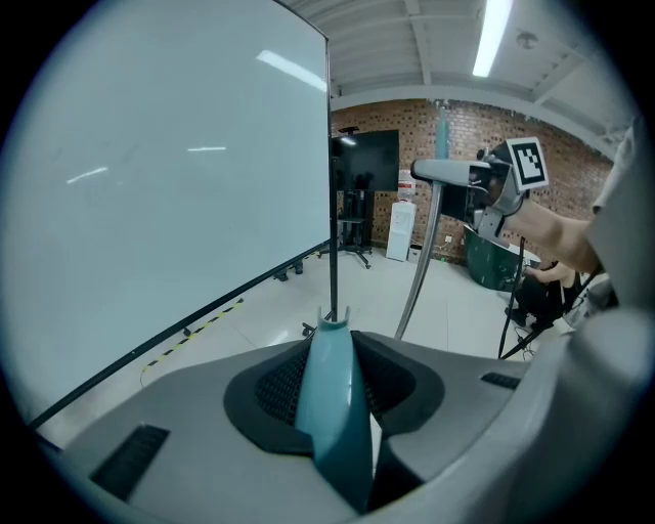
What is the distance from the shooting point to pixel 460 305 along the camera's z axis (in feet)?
4.162

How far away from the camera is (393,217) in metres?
2.012

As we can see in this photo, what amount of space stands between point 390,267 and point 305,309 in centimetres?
129.6

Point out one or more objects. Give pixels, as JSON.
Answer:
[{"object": "seated person", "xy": [553, 281]}]

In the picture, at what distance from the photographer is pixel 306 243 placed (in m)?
0.510

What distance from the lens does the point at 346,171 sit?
5.847 feet

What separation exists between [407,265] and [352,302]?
44.75 inches

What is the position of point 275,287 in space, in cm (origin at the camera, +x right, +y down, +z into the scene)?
(-60.6, 33.3, 169.1)

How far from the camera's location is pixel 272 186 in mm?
347

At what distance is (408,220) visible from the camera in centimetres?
192.1

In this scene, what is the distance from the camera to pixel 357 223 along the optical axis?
2177mm

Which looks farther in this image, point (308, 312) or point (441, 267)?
point (441, 267)

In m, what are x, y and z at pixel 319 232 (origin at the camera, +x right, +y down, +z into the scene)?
(-0.033, -0.093, 0.562)

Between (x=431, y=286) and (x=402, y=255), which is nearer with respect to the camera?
(x=431, y=286)

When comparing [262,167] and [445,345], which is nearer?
[262,167]

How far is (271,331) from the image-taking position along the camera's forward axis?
1146mm

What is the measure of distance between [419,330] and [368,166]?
1772 millimetres

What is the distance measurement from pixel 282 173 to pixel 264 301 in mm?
1402
